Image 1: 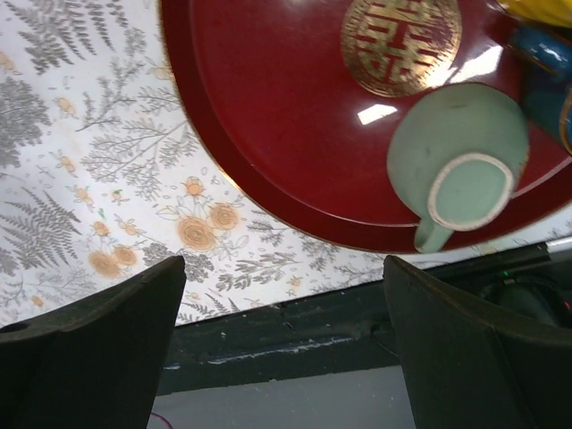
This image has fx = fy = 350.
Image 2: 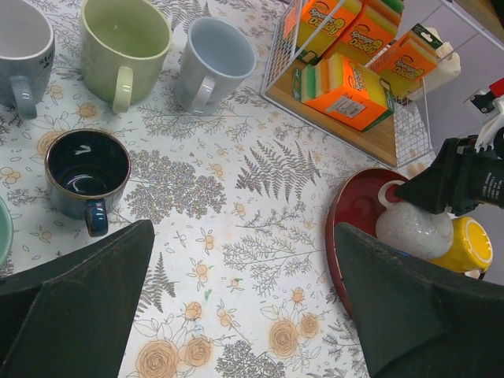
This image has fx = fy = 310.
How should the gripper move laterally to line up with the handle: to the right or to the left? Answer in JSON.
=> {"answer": "left"}
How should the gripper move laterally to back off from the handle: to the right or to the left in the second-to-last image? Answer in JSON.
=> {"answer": "left"}
